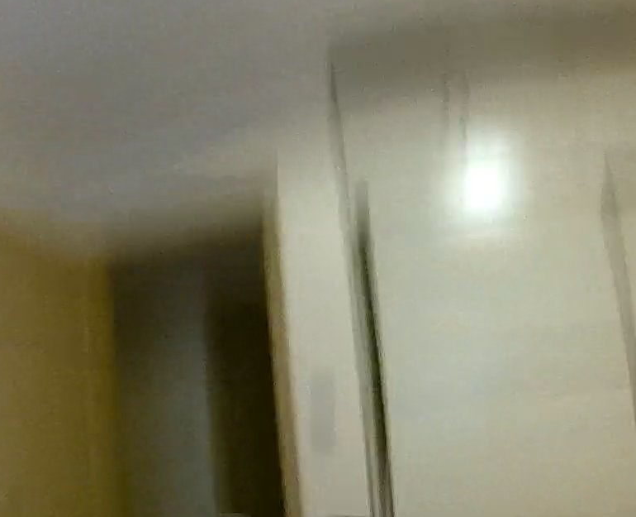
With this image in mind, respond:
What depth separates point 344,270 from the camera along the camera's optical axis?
195.9 cm

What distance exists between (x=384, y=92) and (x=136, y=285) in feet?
3.702

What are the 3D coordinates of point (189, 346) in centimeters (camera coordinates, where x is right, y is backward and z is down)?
(-45.4, -211.3, 30.3)

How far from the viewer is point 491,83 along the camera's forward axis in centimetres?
198.7

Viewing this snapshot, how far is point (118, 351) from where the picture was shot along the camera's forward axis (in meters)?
2.172

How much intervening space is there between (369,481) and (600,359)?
2.674ft

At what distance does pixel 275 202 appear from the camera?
2.066 metres

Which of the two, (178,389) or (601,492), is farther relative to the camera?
(178,389)

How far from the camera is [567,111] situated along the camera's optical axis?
1916 millimetres

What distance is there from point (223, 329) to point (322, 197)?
1.870ft

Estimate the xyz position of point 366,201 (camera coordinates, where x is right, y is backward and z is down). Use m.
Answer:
(0.156, -1.990, -0.188)

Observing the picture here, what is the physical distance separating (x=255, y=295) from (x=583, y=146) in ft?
4.037

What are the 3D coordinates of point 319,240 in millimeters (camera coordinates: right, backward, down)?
(4, -2000, -60)

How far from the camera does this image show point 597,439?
1657 mm

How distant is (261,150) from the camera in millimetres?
2125

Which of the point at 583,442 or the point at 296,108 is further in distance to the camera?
the point at 296,108

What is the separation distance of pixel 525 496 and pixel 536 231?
82.0cm

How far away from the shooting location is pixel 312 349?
1.917m

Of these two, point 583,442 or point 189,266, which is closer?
point 583,442

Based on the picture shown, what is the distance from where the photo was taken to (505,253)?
1.859 meters

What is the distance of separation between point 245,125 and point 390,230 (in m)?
0.656
